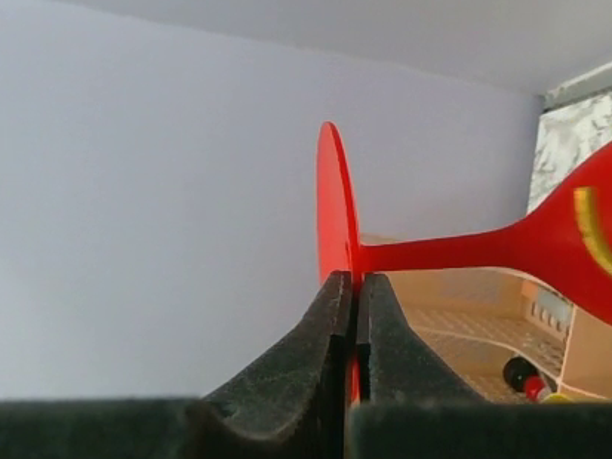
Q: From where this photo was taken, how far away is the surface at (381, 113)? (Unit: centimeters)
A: ~92.4 cm
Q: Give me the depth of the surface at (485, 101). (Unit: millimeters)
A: ~938 mm
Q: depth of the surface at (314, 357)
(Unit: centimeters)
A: ~9.3 cm
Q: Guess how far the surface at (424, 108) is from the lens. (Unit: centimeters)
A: ~93.0 cm
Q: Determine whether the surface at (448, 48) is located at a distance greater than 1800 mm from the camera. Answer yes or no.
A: no
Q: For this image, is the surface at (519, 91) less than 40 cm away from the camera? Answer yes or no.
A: no
